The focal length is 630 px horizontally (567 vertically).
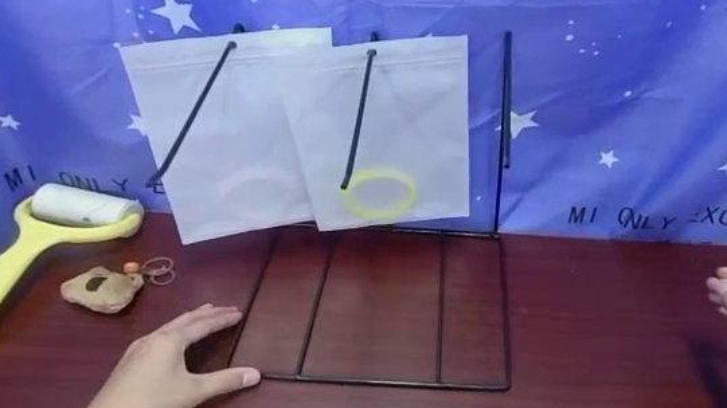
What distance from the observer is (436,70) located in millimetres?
521

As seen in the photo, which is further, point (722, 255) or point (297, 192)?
point (722, 255)

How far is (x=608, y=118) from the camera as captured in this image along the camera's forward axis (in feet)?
2.062

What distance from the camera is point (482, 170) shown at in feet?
2.196

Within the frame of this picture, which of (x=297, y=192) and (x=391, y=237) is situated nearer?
(x=297, y=192)

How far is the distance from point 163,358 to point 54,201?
28.4 centimetres

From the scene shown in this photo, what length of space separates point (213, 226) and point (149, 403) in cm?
19.5

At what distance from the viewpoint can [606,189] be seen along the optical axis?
679 millimetres

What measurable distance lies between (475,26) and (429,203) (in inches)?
8.48

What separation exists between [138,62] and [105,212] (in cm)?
26.1

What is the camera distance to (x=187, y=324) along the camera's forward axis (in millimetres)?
583

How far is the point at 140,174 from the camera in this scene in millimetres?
729

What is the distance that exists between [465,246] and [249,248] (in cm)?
24.1

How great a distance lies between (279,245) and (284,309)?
10.3 centimetres

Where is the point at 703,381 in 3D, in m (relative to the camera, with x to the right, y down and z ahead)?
(0.319, 0.187, 0.562)

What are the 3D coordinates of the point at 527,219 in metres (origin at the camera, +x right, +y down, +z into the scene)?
(0.190, 0.020, 0.708)

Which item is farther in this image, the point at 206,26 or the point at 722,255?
the point at 722,255

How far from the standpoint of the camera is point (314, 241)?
724mm

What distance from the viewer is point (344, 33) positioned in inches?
21.16

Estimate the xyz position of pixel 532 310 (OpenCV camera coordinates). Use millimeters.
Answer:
(173, 122, 631)

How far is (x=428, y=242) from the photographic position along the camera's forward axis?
71.8 cm
